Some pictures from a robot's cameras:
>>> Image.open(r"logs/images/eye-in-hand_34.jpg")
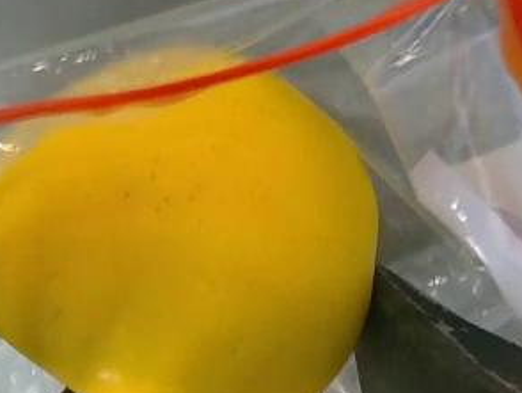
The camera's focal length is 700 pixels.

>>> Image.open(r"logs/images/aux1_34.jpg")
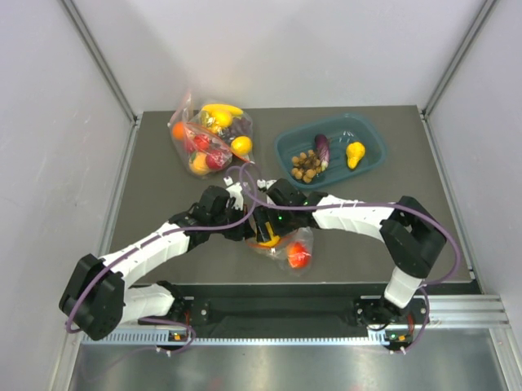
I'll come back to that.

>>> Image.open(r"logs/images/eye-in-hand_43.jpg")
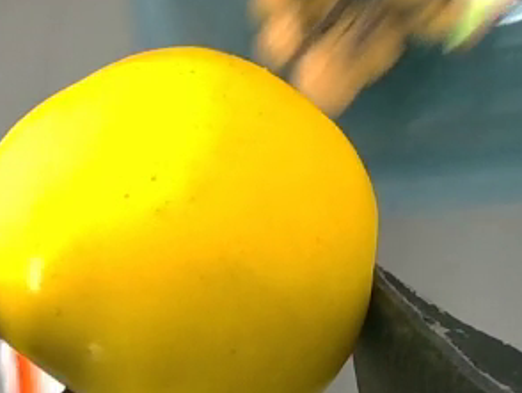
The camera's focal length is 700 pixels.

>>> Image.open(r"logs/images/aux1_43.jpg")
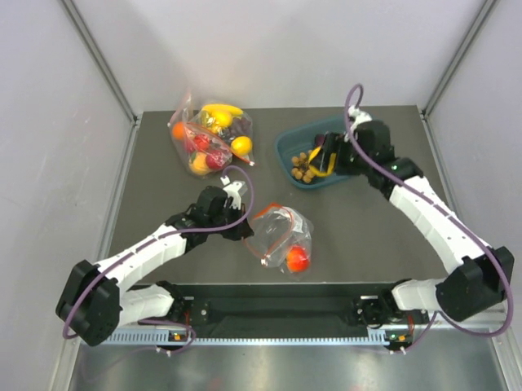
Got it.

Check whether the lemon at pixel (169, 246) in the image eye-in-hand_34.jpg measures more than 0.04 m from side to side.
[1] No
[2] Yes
[2]
